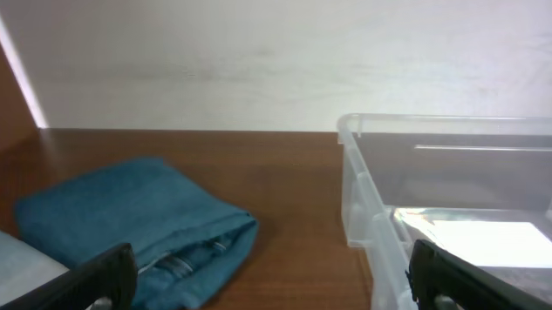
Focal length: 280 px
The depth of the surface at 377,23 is 21.4 inches.
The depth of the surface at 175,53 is 22.9 inches.
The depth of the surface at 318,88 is 23.8 inches.
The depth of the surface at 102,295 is 3.1 inches.
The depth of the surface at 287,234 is 14.1 inches.
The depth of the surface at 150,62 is 23.3 inches.
